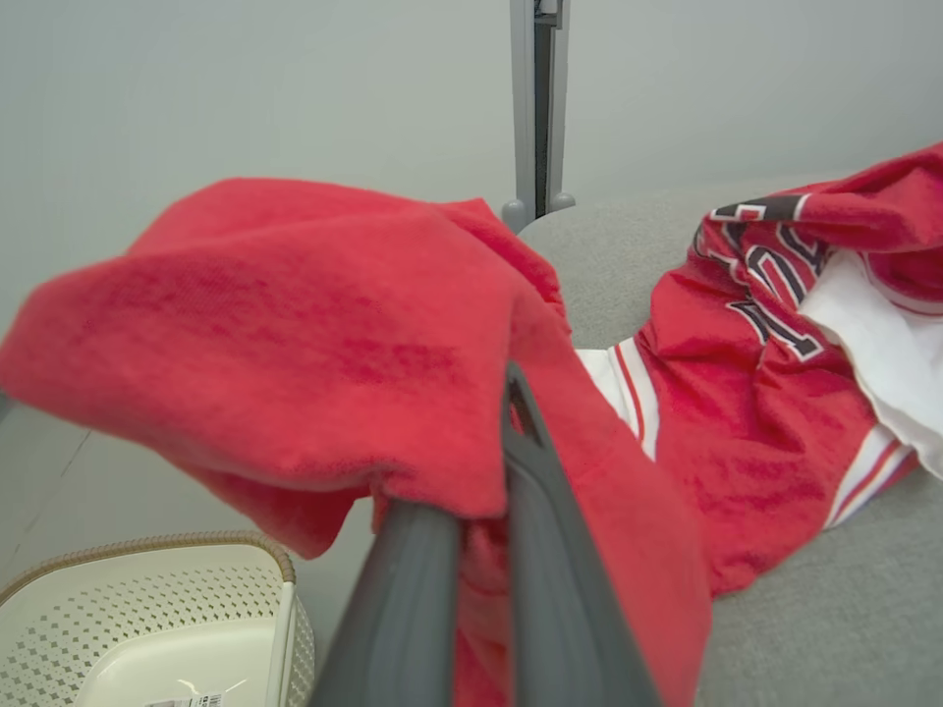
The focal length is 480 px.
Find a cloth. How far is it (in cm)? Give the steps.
Pixel: (840, 354)
Edges: (783, 193), (915, 465)
Size in the image = √((915 - 783)² + (465 - 193)²) = 302 px
Actual size ≈ 13.8 cm
Distance from the camera = focal length · actual size / size in the image = 480 · 13.8 / 302 = 21.9 cm
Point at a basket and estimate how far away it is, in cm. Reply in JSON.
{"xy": [150, 622], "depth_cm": 48.6}
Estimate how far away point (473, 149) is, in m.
0.693
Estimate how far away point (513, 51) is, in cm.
61.8
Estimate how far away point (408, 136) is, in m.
0.664
